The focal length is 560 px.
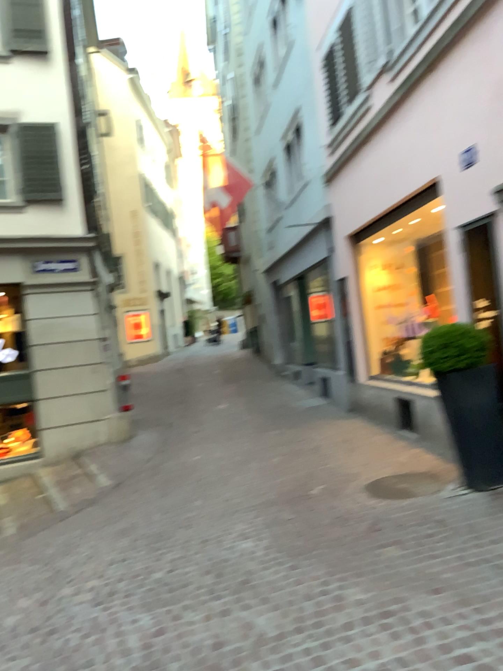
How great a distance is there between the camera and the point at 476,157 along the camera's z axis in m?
4.24

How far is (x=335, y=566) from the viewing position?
3.54 metres

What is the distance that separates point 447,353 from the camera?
4.52 meters

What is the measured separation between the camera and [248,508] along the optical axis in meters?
4.95

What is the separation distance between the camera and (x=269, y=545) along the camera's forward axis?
4.08m

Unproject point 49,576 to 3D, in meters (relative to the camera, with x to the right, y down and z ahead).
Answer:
(-1.58, 1.95, 4.42)

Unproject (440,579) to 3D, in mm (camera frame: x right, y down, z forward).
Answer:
(1060, 1401, 3137)

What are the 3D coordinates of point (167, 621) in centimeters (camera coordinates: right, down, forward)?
(-48, 171, 329)

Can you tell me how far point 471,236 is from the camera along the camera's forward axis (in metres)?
4.54

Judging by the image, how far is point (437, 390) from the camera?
15.3 feet

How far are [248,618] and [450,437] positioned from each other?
7.70 ft

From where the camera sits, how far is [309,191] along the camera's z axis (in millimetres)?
4180

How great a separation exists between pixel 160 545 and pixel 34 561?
1.20 m

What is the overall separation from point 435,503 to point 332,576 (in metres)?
1.37

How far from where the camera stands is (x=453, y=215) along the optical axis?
179 inches
